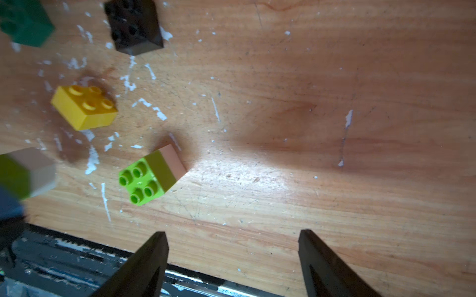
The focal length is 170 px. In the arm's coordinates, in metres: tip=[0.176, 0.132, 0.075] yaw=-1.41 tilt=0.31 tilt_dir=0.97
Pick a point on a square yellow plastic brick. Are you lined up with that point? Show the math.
Square yellow plastic brick: pixel (81, 104)
Where the gripper would land: (249, 185)
Offset right in the picture ≈ -0.142 m
Offset up in the picture ≈ 0.068 m
Picture right, in the arm's axes = (cos(yaw), sin(yaw)) = (cos(-1.41), sin(-1.41)) = (0.160, -0.987)
Picture up, in the arm's axes = (-sin(yaw), cos(yaw)) = (0.987, 0.160)
Move = offset right * picture right + offset up * picture up = -0.142 * (0.160, -0.987) + 0.068 * (0.987, 0.160) = (0.044, 0.151) m
Goal = tip + move = (0.176, 0.132) + (0.044, 0.151) = (0.220, 0.283) m
Length of the move = sqrt(0.044^2 + 0.151^2) = 0.157 m
Lined up (within 0.02 m)? 0.157 >= 0.02, so no
